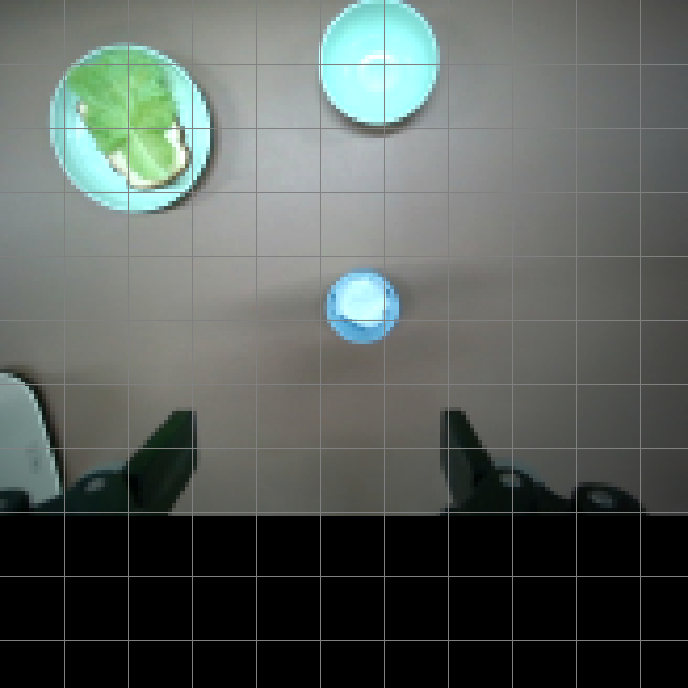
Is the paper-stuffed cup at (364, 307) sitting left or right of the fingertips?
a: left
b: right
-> b
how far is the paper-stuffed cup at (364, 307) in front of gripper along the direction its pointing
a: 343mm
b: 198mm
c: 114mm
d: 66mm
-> a
